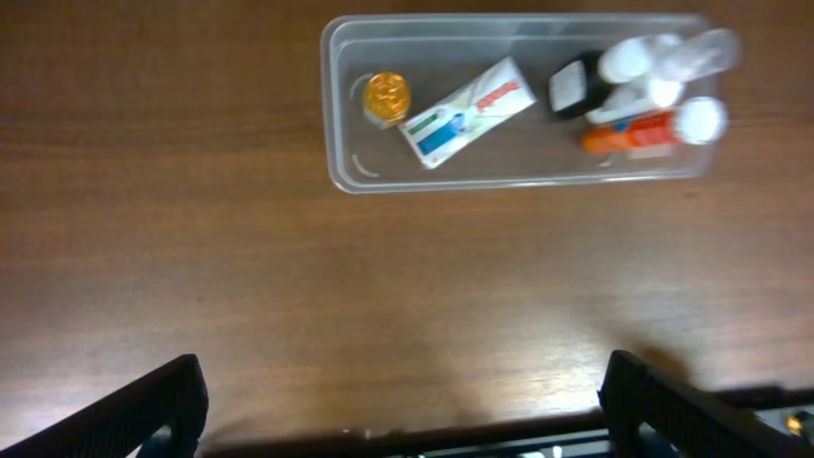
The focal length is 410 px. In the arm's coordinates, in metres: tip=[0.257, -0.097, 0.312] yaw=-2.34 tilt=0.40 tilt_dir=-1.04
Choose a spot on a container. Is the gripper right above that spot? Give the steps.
Container: pixel (439, 48)
Going straight down, the gripper lands at: (371, 241)
Gap right in the picture ≈ 0.052 m
Gap up in the picture ≈ 0.166 m
Picture right, in the arm's axes = (cos(yaw), sin(yaw)) = (cos(-2.34), sin(-2.34)) = (-0.696, -0.718)
Picture up, in the arm's axes = (-sin(yaw), cos(yaw)) = (0.718, -0.696)
Move = gap right × picture right + gap up × picture up = 0.052 × (-0.696, -0.718) + 0.166 × (0.718, -0.696) = (0.083, -0.153) m
New position = tip + move = (0.257, -0.097) + (0.083, -0.153) = (0.340, -0.250) m
Length of the move = √(0.083² + (-0.153)²) = 0.174 m
Lined up (within 0.02 m)? 0.174 ≥ 0.02, so no
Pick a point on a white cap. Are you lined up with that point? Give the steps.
White cap: pixel (700, 121)
Going straight down, the gripper lands at: (371, 241)
Gap right in the picture ≈ 0.236 m
Gap up in the picture ≈ 0.102 m
Picture right, in the arm's axes = (cos(yaw), sin(yaw)) = (cos(-2.34), sin(-2.34)) = (-0.696, -0.718)
Picture up, in the arm's axes = (-sin(yaw), cos(yaw)) = (0.718, -0.696)
Move = gap right × picture right + gap up × picture up = 0.236 × (-0.696, -0.718) + 0.102 × (0.718, -0.696) = (-0.091, -0.240) m
New position = tip + move = (0.257, -0.097) + (-0.091, -0.240) = (0.166, -0.337) m
Length of the move = √((-0.091)² + (-0.240)²) = 0.257 m
Lined up (within 0.02 m)? 0.257 ≥ 0.02, so no
